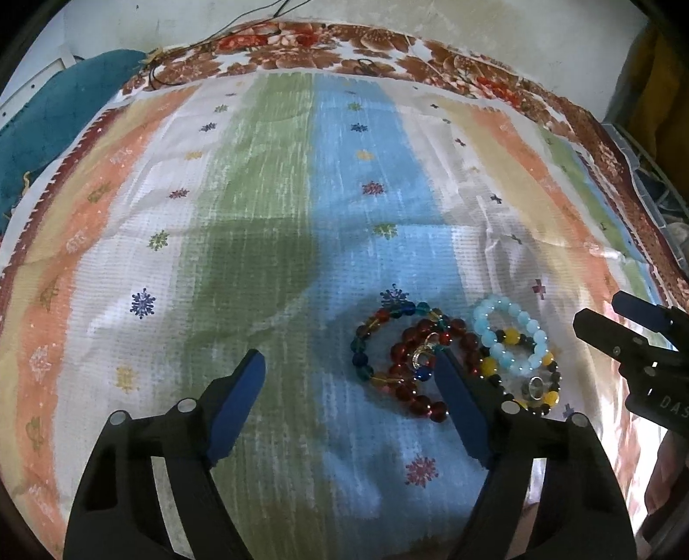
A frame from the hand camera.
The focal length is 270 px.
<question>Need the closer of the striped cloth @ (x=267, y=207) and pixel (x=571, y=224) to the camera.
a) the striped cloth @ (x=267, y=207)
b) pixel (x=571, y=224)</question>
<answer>a) the striped cloth @ (x=267, y=207)</answer>
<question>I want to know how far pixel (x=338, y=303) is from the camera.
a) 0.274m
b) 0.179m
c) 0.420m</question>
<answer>b) 0.179m</answer>
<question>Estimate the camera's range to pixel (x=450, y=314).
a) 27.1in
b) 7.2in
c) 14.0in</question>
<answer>b) 7.2in</answer>
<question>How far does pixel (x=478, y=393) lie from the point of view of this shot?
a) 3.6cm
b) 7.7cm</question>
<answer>b) 7.7cm</answer>
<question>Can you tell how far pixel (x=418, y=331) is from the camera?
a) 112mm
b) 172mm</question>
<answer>b) 172mm</answer>
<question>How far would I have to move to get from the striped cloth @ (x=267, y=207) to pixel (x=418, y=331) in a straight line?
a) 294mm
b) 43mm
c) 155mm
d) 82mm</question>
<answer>c) 155mm</answer>
